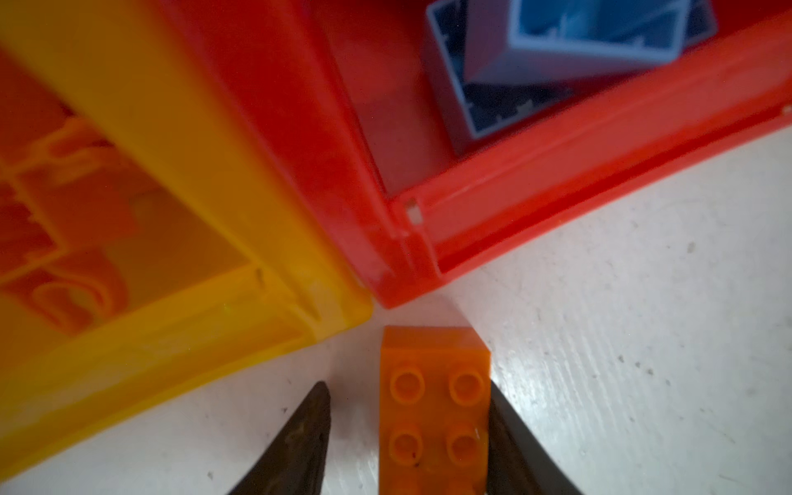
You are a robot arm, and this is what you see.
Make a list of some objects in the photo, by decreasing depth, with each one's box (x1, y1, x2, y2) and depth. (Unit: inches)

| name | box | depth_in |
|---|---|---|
| orange plastic toy piece | [379, 327, 490, 495] | 3.1 |
| blue toy brick | [422, 0, 717, 155] | 2.7 |

